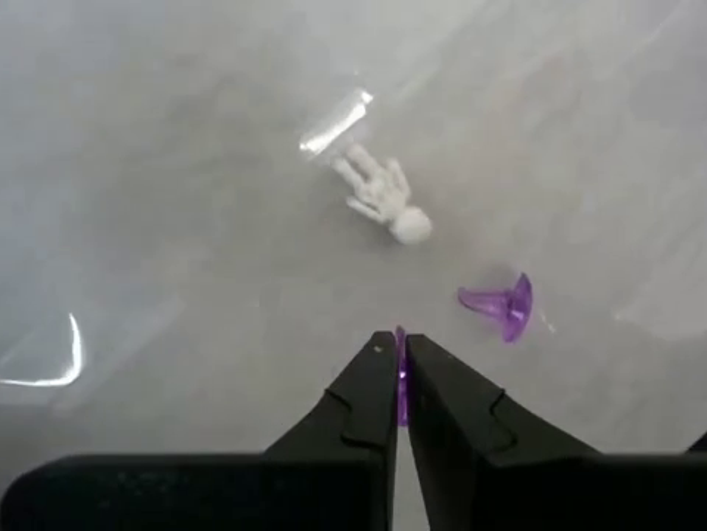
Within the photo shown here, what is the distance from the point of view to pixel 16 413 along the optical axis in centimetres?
14.1

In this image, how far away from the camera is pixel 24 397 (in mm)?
141

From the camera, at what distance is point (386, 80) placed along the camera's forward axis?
13.9cm

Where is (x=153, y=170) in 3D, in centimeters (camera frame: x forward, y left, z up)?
(13.2, 5.5, 2.6)

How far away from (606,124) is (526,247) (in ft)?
0.157

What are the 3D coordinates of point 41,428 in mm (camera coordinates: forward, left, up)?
(144, 95, -50)

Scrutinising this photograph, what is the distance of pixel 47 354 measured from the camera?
0.456 feet

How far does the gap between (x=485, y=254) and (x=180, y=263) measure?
9.8cm

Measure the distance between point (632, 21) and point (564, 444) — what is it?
0.149 m

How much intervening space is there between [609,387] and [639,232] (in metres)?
0.063

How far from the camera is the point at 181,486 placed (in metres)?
0.035

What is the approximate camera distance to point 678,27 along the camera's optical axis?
0.505 feet

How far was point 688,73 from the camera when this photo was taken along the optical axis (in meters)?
0.159

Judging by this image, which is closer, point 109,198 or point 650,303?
point 109,198

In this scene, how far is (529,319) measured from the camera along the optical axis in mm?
173

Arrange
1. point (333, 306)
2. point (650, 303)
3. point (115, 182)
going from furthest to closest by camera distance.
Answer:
point (650, 303), point (333, 306), point (115, 182)

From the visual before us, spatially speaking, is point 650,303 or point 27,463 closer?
point 27,463
